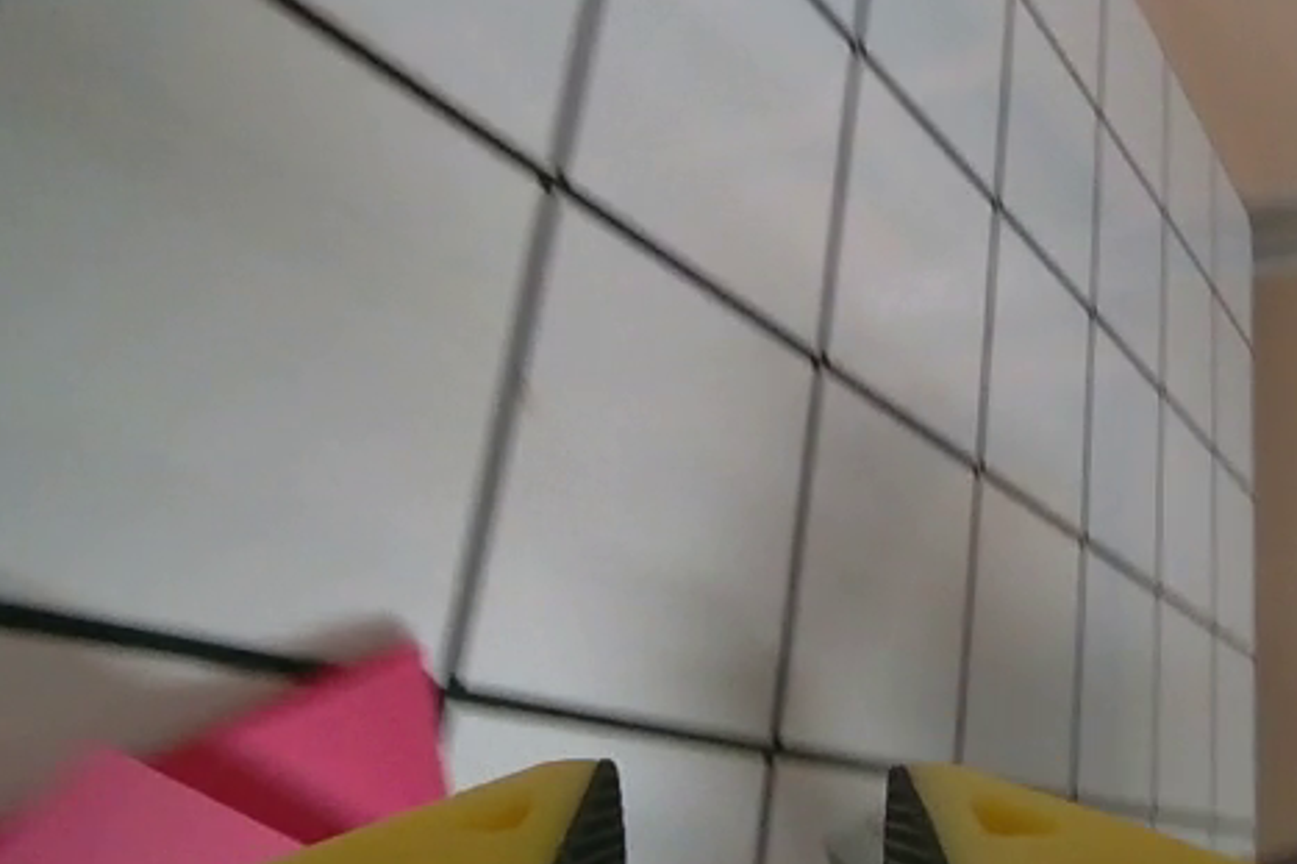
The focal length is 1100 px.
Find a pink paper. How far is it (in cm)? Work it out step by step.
Position in the image: (340, 754)
Edge pixels: (214, 797), (438, 716)
Span in the image = √((438 - 214)² + (797 - 716)²) = 238 px
Real span ≈ 3.7 cm
Depth = focal length × real span / span in the image = 1100 × 3.7 / 238 = 17.1 cm
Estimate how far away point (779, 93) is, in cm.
28.7
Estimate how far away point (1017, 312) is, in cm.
40.5
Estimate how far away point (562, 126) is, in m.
0.22
